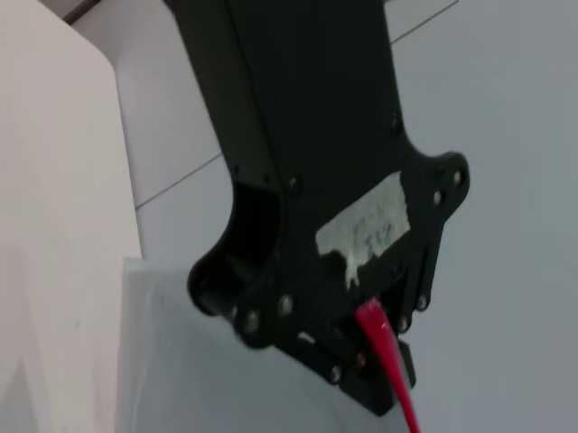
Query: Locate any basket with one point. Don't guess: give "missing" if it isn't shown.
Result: missing
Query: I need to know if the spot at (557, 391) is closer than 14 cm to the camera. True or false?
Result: false
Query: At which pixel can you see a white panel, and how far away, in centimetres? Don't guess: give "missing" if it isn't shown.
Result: (53, 226), 42.9 cm
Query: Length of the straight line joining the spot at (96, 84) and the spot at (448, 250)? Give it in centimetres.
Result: 41.9 cm
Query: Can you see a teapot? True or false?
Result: false
